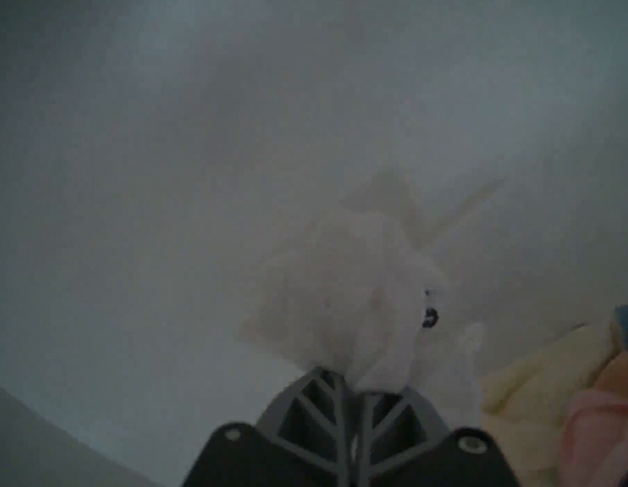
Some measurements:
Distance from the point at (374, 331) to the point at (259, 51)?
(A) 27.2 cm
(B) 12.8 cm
A
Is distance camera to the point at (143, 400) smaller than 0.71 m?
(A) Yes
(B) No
A
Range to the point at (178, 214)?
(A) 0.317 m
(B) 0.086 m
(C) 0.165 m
A
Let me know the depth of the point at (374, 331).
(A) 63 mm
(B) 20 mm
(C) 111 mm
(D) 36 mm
C
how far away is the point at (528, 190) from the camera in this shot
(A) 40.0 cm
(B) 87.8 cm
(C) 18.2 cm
A
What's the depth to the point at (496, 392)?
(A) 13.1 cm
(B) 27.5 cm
B
